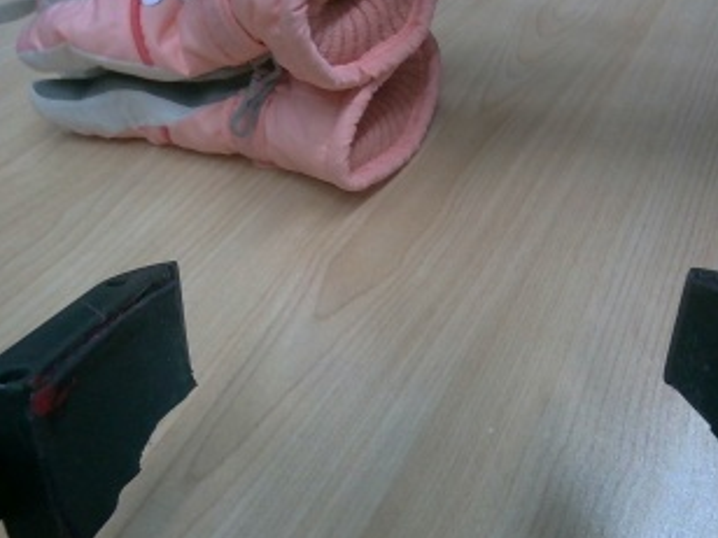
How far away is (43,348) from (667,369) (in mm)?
100

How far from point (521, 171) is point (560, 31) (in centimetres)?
12.1

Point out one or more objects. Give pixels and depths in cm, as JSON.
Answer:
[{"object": "gloves", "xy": [262, 75], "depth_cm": 20.3}]

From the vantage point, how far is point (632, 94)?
222 millimetres

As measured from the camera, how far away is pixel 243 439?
5.61 inches

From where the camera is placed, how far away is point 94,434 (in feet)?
0.223

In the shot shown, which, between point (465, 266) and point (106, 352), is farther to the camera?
point (465, 266)

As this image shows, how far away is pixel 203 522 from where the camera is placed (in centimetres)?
12.9

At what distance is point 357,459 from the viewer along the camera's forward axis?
13.4 cm

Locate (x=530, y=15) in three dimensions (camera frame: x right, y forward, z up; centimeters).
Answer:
(9.8, 28.3, 14.5)

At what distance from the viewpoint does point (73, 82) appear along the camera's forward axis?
0.244m

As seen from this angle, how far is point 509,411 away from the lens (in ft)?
0.448

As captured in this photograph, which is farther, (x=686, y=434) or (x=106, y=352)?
(x=686, y=434)

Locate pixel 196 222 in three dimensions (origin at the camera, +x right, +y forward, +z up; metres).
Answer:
(-0.065, 0.206, 0.019)

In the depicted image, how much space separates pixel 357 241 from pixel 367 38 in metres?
0.072

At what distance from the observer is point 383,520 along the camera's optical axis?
0.124 meters

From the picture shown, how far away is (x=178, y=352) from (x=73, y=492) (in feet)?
0.089

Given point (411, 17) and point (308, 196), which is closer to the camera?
point (411, 17)
